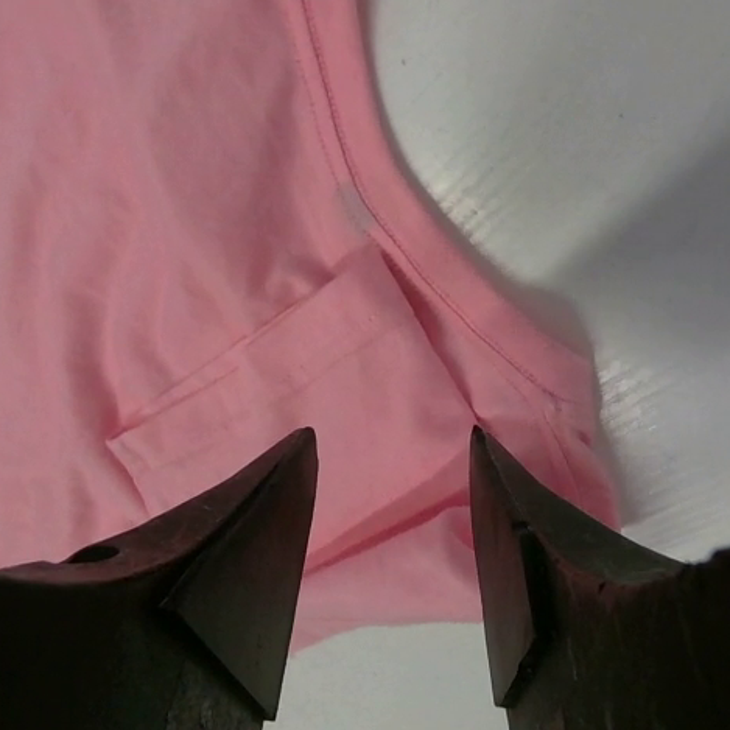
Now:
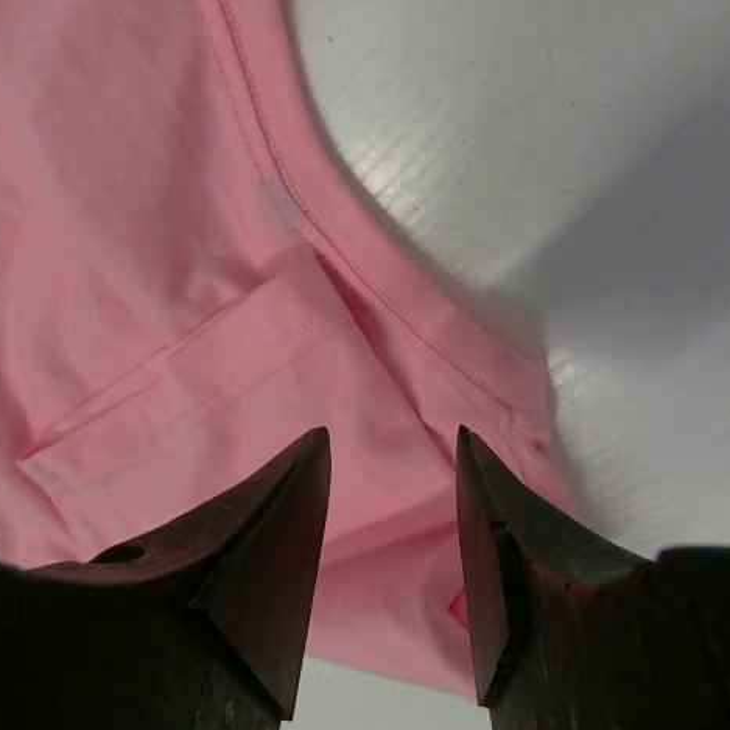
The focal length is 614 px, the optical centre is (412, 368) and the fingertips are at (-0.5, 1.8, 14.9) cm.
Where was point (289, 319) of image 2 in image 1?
[355, 312]
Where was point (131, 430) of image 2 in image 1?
[208, 415]
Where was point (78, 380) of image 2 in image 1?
[165, 368]
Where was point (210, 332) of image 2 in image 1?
[284, 323]
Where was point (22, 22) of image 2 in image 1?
[145, 52]
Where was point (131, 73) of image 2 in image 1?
[231, 93]
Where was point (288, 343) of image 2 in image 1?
[354, 334]
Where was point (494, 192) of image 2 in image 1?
[546, 197]
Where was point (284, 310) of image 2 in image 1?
[350, 304]
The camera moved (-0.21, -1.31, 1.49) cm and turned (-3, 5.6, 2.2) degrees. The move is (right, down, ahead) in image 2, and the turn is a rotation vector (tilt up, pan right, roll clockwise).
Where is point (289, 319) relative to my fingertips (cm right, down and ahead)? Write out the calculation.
Same point in image 1: (355, 312)
Lens distortion: small
Without the rotation = (355, 312) rotated by (3, -5.6, -2.2) degrees = (290, 282)
Shift in y = 282 - 319 = -37 px
Pixels from centre = 282 - 368 = -86 px
Depth = (focal length × move down - pixels from centre × move ahead) / shift = (614 × (-1.31) - (-86) × 1.49) / (-37) = (-804.34 - (-128.14)) / (-37) = -676.2 / (-37) = 18.3 cm
Right of the camera = (x - centre x) × depth / focal length = (289 - 412) × 18.3 / 614 = -3.7 cm
Down from the camera = (y - centre y) × depth / focal length = (319 - 368) × 18.3 / 614 = -1.5 cm
From the fingertips = (right, down, depth) - fingertips = (-3.7, -1.5, 18.3) - (-0.5, 1.8, 14.9) = (-3.2, -3.3, 3.4) cm
Is that point where the fingertips would close? no
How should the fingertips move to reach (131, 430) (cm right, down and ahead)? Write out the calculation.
Same point in image 1: (208, 415)
Lens distortion: small
Without the rotation = (208, 415) rotated by (3, -5.6, -2.2) degrees = (141, 393)
Shift in y = 393 - 430 = -37 px
Pixels from centre = 393 - 368 = 25 px
Depth = (focal length × move down - pixels from centre × move ahead) / shift = (614 × (-1.31) - 25 × 1.49) / (-37) = (-804.34 - 37.25) / (-37) = -841.59 / (-37) = 22.7 cm
Right of the camera = (x - centre x) × depth / focal length = (131 - 412) × 22.7 / 614 = -10.4 cm
Down from the camera = (y - centre y) × depth / focal length = (430 - 368) × 22.7 / 614 = 2.3 cm
From the fingertips = (right, down, depth) - fingertips = (-10.4, 2.3, 22.7) - (-0.5, 1.8, 14.9) = (-9.9, 0.5, 7.8) cm
Is that point where the fingertips would close? no
